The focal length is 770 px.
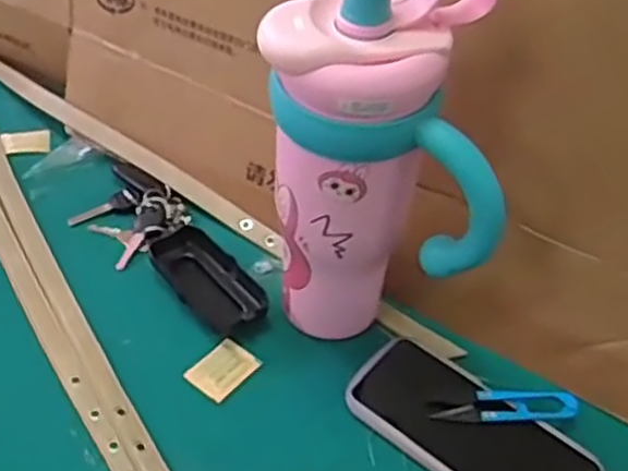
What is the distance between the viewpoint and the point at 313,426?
0.546 meters

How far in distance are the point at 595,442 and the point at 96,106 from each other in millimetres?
517

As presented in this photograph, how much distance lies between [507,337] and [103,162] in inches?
15.84

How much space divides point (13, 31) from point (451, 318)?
20.87 inches

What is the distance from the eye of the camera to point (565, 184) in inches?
21.74

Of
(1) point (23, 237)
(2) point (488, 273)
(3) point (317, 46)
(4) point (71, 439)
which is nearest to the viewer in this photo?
(3) point (317, 46)

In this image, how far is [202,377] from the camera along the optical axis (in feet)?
1.839

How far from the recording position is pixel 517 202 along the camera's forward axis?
0.570 meters

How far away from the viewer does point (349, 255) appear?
0.518m

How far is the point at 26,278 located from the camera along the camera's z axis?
2.016 feet

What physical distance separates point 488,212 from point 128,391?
284 millimetres

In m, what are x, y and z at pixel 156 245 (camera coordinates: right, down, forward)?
(-0.134, 0.009, 0.639)

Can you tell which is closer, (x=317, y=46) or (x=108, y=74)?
(x=317, y=46)

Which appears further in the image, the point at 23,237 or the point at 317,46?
the point at 23,237

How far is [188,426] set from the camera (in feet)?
1.756

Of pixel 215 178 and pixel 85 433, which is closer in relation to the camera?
pixel 85 433

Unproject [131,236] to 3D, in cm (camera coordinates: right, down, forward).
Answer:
(-16.1, 0.0, 66.3)

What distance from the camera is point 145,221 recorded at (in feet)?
2.210

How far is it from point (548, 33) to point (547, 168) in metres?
0.094

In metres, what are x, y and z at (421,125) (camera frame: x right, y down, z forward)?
(0.061, -0.063, 0.443)

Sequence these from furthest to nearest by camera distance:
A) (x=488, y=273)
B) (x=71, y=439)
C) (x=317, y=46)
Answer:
(x=488, y=273) > (x=71, y=439) > (x=317, y=46)

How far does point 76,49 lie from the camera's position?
71.8 centimetres

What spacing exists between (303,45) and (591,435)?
346 millimetres
